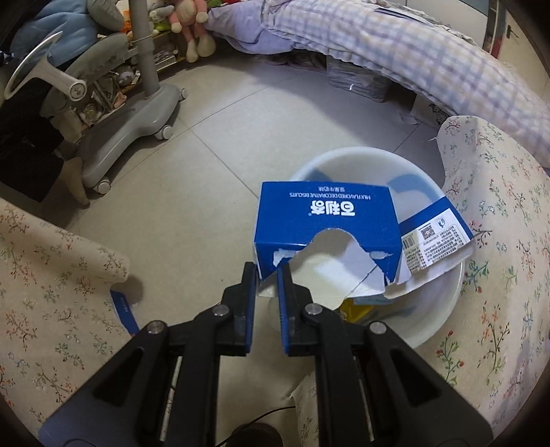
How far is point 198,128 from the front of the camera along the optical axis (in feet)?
2.322

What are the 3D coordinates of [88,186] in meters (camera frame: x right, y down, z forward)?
(-0.653, -0.109, 0.569)

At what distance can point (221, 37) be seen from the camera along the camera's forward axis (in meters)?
0.875

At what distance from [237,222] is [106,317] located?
386 millimetres

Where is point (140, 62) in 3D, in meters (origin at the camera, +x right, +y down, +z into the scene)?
(-0.505, -0.619, 0.565)

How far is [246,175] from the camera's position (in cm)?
57.6

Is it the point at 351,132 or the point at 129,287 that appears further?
the point at 351,132

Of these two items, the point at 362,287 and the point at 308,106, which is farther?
the point at 308,106

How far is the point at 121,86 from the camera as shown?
2.952ft

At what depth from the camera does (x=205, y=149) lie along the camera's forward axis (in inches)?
25.47

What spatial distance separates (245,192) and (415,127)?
70.6 centimetres

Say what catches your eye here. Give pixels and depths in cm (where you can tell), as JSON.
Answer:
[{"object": "grey wheeled chair", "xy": [130, 113], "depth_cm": 67.5}, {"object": "tiled floor", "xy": [213, 144], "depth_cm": 65.2}, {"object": "torn blue biscuit box", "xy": [327, 220], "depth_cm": 11.6}, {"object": "white basin", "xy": [433, 330]}, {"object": "pink plush toy", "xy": [191, 24]}]

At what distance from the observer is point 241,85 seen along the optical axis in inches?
32.78

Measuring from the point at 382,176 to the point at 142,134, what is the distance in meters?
0.796

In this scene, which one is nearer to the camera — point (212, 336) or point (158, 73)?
point (212, 336)

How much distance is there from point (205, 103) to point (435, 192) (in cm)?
89.9

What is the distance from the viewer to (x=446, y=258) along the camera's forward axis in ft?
0.390

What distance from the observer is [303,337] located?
0.065 metres
